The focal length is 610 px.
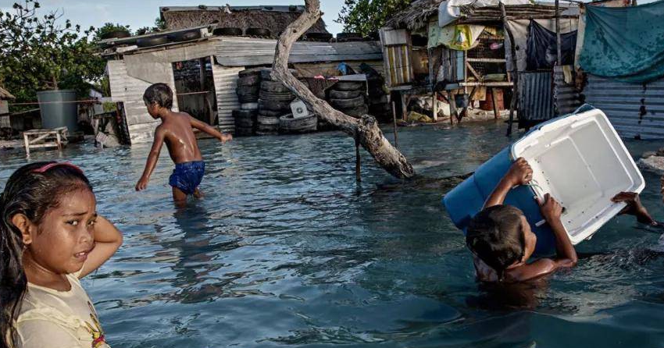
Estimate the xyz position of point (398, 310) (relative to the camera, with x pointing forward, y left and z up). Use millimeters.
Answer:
(3832, -418, -862)

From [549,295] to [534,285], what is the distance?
0.18 meters

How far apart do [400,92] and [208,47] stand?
7447 millimetres

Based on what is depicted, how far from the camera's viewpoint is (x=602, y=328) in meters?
3.16

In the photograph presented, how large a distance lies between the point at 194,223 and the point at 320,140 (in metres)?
11.3

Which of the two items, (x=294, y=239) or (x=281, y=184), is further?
(x=281, y=184)

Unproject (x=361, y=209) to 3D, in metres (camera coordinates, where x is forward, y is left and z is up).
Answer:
(7.29, -0.35, -0.43)

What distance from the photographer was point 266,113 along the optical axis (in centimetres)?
2231

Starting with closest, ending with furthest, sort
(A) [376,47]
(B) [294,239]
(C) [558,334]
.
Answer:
(C) [558,334]
(B) [294,239]
(A) [376,47]

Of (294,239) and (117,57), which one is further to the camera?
(117,57)

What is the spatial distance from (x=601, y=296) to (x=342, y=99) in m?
18.8

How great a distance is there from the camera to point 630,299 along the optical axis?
358 cm

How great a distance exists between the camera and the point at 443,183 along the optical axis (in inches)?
334

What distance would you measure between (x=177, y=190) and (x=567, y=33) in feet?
32.5

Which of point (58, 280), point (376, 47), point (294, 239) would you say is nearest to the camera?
point (58, 280)

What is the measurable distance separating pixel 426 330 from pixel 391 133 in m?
14.8

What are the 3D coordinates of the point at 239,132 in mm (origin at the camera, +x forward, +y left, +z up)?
(23016, 3435, 1550)

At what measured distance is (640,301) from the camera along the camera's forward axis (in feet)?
11.6

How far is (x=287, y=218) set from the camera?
7.13 m

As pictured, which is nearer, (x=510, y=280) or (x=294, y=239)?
(x=510, y=280)

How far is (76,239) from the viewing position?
2.22m

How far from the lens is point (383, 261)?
16.5 feet

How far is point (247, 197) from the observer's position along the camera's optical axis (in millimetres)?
8809
